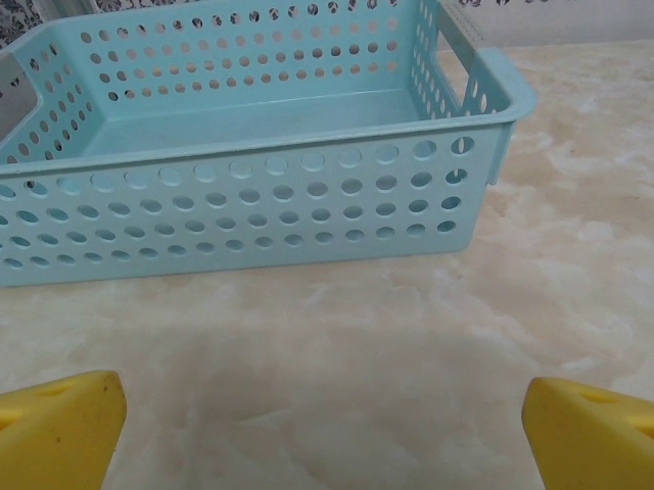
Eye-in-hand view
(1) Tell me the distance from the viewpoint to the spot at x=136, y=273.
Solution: 21.7 cm
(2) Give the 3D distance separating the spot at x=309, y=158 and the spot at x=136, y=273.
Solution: 12.1 cm
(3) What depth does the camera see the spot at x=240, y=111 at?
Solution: 33.8 cm
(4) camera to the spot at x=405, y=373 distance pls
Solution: 17.0 cm
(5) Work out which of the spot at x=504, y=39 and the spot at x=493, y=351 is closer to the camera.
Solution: the spot at x=493, y=351
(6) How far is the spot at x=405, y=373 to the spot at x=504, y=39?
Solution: 36.6 cm
